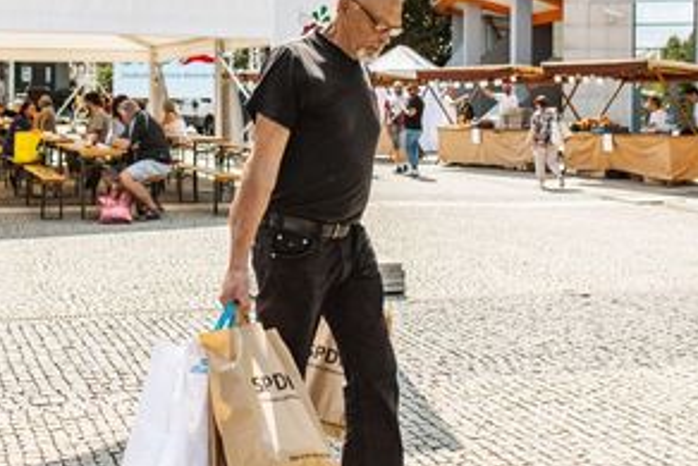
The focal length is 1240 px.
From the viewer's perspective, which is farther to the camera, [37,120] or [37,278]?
[37,120]

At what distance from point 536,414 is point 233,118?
12.6 metres

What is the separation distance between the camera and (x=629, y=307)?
8404 mm

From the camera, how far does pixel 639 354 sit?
6861 millimetres

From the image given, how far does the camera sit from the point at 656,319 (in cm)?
799

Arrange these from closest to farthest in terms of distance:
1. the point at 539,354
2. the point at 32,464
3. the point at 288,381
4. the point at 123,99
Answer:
the point at 288,381 → the point at 32,464 → the point at 539,354 → the point at 123,99

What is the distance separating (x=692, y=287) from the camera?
30.7 ft

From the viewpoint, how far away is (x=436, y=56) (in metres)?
51.8

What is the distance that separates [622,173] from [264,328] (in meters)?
20.7

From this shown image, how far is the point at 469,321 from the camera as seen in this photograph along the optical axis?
25.3 ft

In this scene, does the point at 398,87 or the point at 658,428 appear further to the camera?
the point at 398,87

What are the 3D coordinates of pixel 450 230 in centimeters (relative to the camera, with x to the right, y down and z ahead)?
(105, -4, 1323)

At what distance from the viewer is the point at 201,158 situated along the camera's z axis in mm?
25055

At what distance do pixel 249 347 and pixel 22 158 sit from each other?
1188 centimetres

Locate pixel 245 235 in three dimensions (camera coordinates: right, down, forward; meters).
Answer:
(-0.30, 0.01, 3.59)

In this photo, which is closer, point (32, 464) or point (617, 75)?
point (32, 464)

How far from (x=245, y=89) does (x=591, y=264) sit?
9.76 metres

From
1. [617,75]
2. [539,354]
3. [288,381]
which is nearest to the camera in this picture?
[288,381]

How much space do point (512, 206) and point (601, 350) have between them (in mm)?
9769

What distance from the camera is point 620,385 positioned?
6.11m

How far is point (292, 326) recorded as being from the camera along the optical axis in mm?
3705

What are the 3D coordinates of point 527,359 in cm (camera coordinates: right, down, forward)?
(91, 65, 665)

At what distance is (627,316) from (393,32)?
4.68 m
